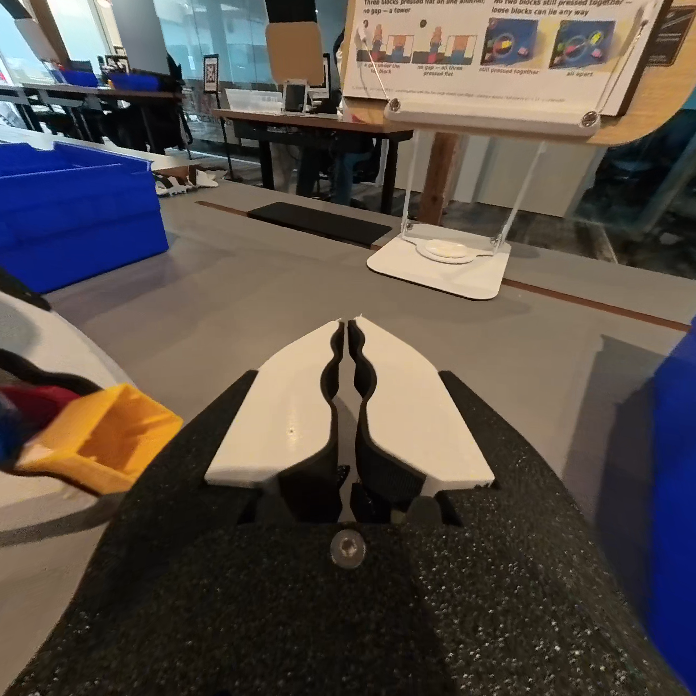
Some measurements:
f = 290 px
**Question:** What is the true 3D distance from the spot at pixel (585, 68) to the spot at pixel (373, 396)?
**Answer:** 403 millimeters

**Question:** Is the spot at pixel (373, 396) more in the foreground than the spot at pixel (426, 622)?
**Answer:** No

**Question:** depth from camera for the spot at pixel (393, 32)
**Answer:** 312 millimeters

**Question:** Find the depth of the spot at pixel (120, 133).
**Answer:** 2784 millimeters

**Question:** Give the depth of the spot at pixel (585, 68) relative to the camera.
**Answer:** 277 millimeters

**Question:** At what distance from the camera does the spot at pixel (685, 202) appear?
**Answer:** 2101 millimeters

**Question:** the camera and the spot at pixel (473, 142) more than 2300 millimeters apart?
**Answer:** Yes

